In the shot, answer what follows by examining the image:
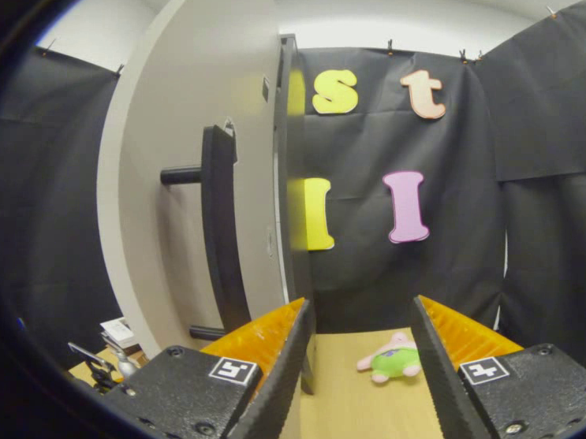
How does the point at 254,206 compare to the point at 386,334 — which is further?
the point at 386,334

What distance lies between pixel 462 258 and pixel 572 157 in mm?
554

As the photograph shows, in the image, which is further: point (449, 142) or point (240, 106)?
point (449, 142)

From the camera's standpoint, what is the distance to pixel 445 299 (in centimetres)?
76.5

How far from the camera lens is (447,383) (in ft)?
0.185

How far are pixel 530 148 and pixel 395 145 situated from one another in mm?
476

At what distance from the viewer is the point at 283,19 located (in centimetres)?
82.6

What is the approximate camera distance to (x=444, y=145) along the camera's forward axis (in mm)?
718

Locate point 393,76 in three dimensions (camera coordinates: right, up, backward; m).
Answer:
(0.352, 0.633, -0.770)

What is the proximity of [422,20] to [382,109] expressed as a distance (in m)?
0.600

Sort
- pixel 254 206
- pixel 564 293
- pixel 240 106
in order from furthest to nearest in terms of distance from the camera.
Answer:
pixel 564 293 > pixel 254 206 > pixel 240 106

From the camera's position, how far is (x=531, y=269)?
54.0cm

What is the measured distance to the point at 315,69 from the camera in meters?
0.827

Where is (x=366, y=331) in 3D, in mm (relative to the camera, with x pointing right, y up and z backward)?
(253, -495, -856)

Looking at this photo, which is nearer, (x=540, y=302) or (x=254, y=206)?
(x=254, y=206)

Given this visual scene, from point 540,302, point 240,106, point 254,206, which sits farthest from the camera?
point 540,302

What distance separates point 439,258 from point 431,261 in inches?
1.23

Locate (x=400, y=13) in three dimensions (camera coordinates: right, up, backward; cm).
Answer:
(40.0, 107.6, -70.3)

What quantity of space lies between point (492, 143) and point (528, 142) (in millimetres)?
172

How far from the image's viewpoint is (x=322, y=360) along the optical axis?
0.637 metres

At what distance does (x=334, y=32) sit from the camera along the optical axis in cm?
80.9

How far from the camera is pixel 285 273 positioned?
419mm

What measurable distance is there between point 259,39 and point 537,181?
0.847m
